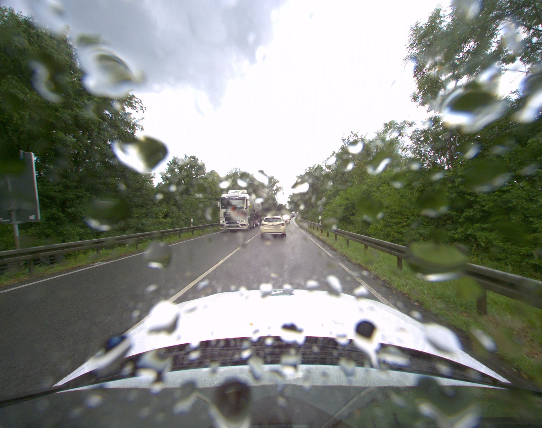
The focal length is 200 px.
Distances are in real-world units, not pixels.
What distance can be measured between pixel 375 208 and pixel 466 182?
19.5ft

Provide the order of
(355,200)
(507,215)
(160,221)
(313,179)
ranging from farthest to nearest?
(313,179) > (160,221) > (355,200) > (507,215)

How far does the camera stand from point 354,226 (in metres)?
14.0

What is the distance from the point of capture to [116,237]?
10185 mm

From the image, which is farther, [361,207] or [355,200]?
[355,200]

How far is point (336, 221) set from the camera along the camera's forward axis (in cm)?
1919

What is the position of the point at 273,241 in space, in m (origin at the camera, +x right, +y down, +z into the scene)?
(-0.07, 1.63, 11.58)

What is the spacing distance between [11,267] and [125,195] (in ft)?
31.7

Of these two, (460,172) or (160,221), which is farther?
(160,221)

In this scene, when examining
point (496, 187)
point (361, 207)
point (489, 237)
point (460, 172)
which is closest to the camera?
point (489, 237)

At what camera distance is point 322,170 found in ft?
117

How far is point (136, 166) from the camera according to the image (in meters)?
12.8

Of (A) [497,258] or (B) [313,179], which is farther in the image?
(B) [313,179]

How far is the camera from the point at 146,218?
1325 centimetres

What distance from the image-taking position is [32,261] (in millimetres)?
5633

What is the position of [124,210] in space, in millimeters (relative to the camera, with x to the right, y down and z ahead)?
(-9758, -167, 13161)

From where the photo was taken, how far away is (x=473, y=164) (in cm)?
722

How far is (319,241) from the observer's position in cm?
1098

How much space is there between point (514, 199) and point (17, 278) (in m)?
13.1

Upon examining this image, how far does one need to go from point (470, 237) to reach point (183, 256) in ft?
32.2

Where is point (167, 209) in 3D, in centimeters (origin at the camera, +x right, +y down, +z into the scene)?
(-924, -29, 1742)

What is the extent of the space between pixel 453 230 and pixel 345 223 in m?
10.4

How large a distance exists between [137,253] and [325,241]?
8.75 metres
